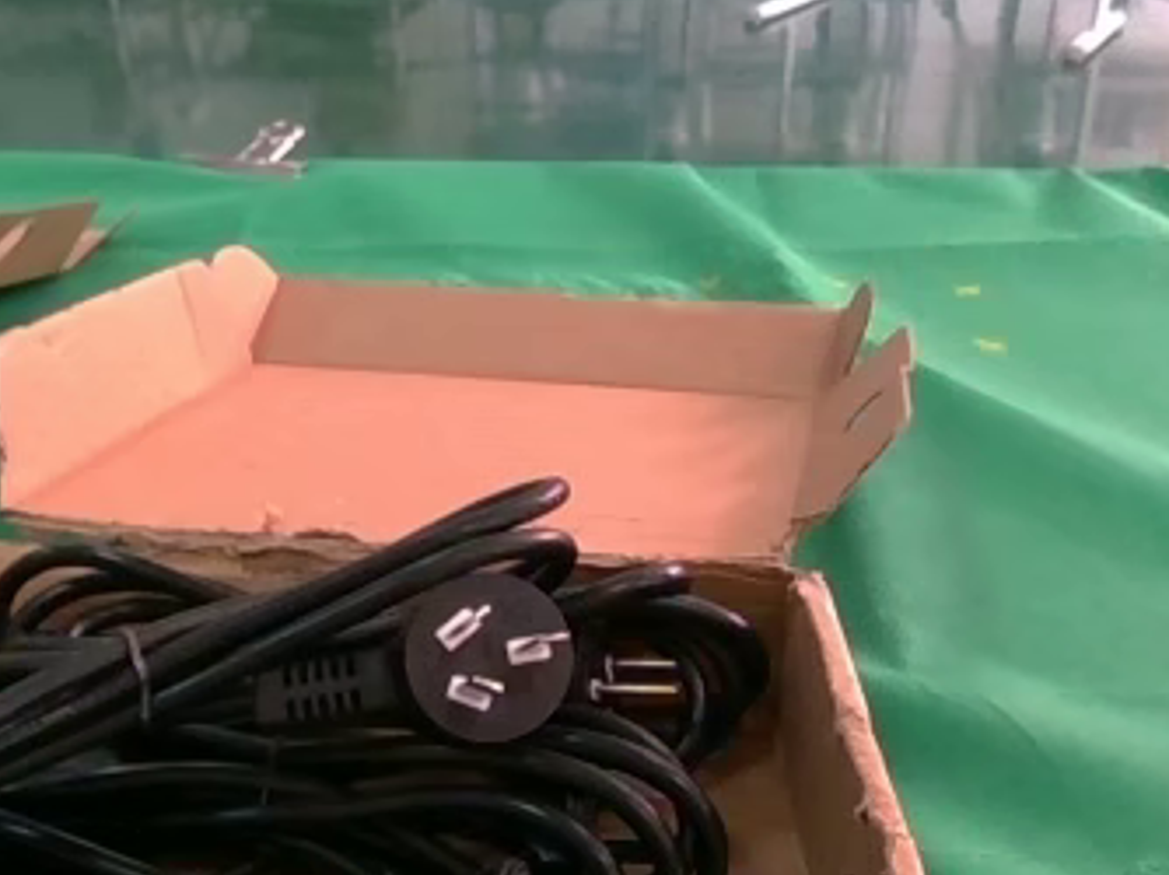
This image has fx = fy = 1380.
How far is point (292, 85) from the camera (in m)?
3.115
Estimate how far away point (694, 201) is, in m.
0.685
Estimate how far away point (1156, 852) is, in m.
0.333
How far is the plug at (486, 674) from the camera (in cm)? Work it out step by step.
Actual size ≈ 3.6 cm
Endpoints: (486, 575), (486, 743)
Size in the image = 743 − 575 = 168 px
Depth = focal length × actual size / size in the image = 1380 × 3.6 / 168 = 29.6 cm
